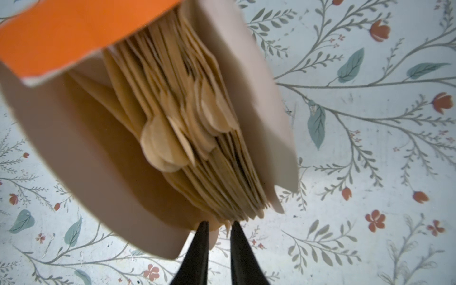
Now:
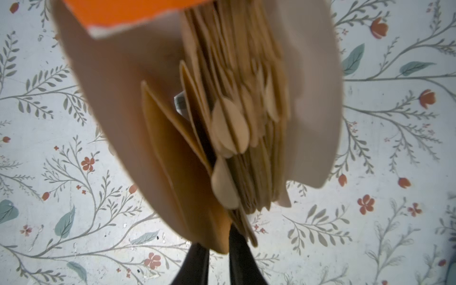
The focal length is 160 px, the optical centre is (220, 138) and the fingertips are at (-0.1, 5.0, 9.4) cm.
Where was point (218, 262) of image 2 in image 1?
[216, 277]
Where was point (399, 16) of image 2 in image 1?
[402, 16]
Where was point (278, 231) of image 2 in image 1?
[277, 247]
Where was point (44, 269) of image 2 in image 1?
[55, 275]
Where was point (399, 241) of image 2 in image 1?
[419, 264]
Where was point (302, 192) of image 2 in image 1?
[302, 206]
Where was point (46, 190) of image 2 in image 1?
[58, 201]
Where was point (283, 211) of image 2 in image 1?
[282, 225]
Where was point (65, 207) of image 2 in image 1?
[73, 217]
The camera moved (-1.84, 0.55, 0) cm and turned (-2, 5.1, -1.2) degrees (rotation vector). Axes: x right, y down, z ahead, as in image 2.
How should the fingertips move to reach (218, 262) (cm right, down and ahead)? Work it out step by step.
In image 1: (216, 277)
Lens distortion: small
Without the rotation = (216, 277) rotated by (2, -5.1, 1.2) degrees = (199, 268)
Shift in x = 199 - 218 = -19 px
Pixels from centre = 199 - 220 = -21 px
Depth = (focal length × move right - pixels from centre × move ahead) / shift = (160 × (-1.84) - (-21) × 0) / (-19) = (-294.4 - 0) / (-19) = -294.4 / (-19) = 15.5 cm
Right of the camera ≈ -0.1 cm
Down from the camera ≈ 11.2 cm
Offset = (right, down, depth) - fingertips = (-0.1, 11.2, 15.5) - (-0.1, 5.0, 9.4) = (0.0, 6.2, 6.1) cm
Between the fingers? no
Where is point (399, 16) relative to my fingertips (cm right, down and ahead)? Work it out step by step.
In image 1: (402, 16)
Lens distortion: small
Without the rotation = (402, 16) rotated by (2, -5.1, 1.2) degrees = (379, 22)
Shift in x = 379 - 399 = -20 px
Pixels from centre = 379 - 220 = 159 px
Depth = (focal length × move right - pixels from centre × move ahead) / shift = (160 × (-1.84) - 159 × 0) / (-20) = (-294.4 - 0) / (-20) = -294.4 / (-20) = 14.7 cm
Right of the camera ≈ 16.5 cm
Down from the camera ≈ -10.5 cm
Offset = (right, down, depth) - fingertips = (16.5, -10.5, 14.7) - (-0.1, 5.0, 9.4) = (16.6, -15.5, 5.3) cm
Between the fingers? no
